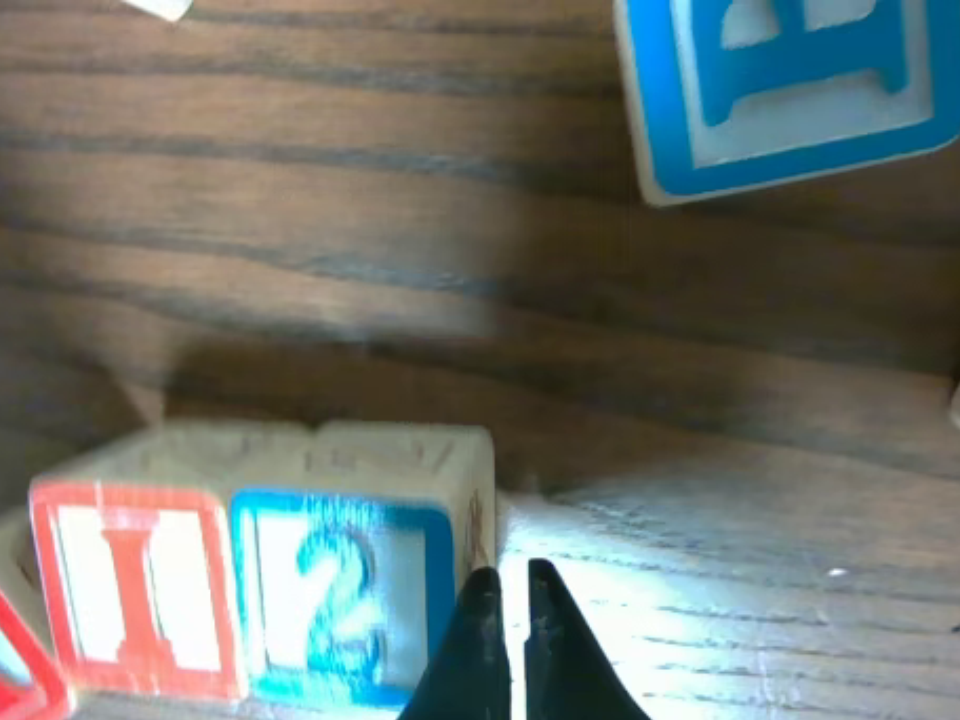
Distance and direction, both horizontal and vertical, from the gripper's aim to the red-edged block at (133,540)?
4.7 cm left and 1.4 cm up
